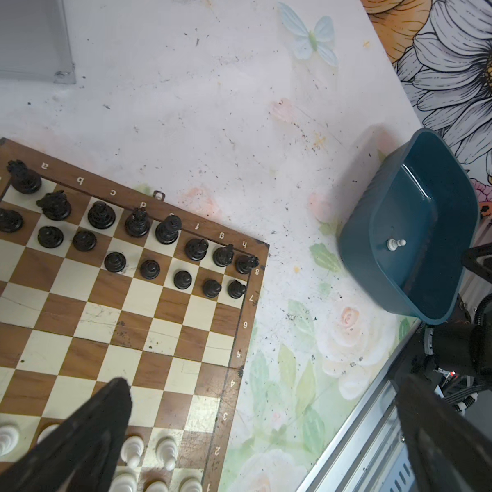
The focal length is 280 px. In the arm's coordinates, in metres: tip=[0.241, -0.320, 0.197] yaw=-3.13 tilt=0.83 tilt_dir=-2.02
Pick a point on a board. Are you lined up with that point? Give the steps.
Board: at (17, 325)
Going straight down, the gripper lands at: (177, 347)
Offset right in the picture ≈ -0.111 m
Offset up in the picture ≈ 0.018 m
Picture right, in the arm's axes = (cos(yaw), sin(yaw)) = (cos(-3.13), sin(-3.13)) = (-1.000, -0.012)
Picture up, in the arm's axes = (-sin(yaw), cos(yaw)) = (0.012, -1.000)
Move = offset right × picture right + offset up × picture up = -0.111 × (-1.000, -0.012) + 0.018 × (0.012, -1.000) = (0.111, -0.017) m
New position = tip + move = (0.241, -0.320) + (0.111, -0.017) = (0.352, -0.337) m
Length of the move = √(0.111² + (-0.017)²) = 0.112 m
Lined up (within 0.02 m)? 0.112 ≥ 0.02, so no
